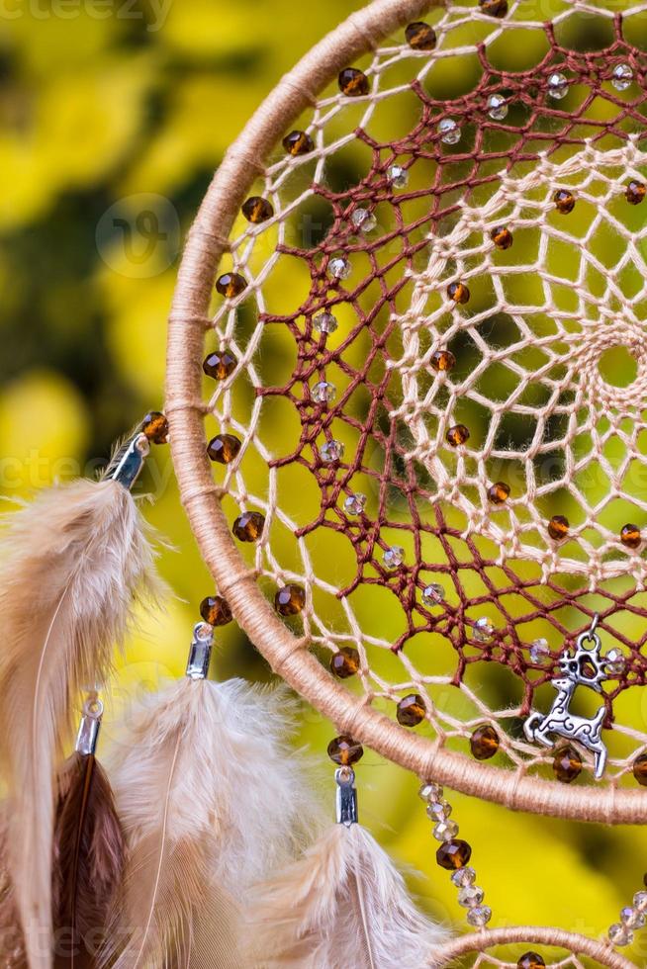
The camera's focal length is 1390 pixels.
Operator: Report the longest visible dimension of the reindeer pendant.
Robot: 0.028 m
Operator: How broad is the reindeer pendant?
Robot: 0.013 m
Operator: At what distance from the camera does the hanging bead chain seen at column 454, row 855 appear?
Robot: 0.252 m
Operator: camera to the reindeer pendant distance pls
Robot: 0.240 m
